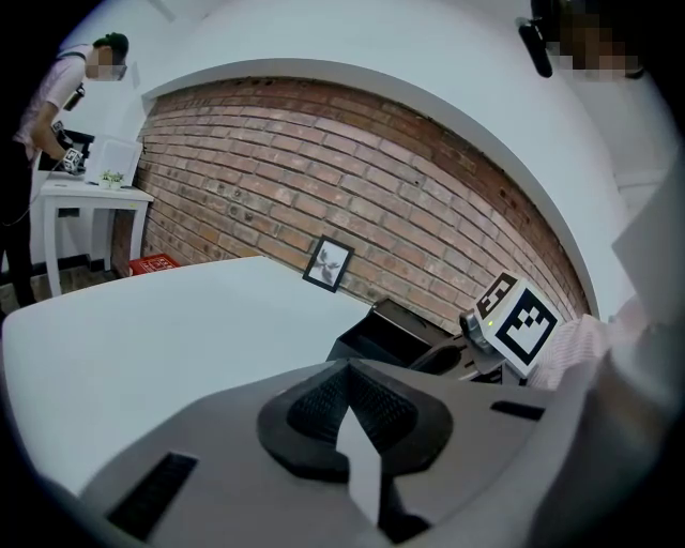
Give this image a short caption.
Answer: Gripper's view of a brick-walled room
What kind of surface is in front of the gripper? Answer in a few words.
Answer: A plain white tabletop
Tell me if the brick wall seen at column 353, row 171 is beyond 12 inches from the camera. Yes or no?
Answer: yes
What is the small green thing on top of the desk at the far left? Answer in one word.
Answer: Plant
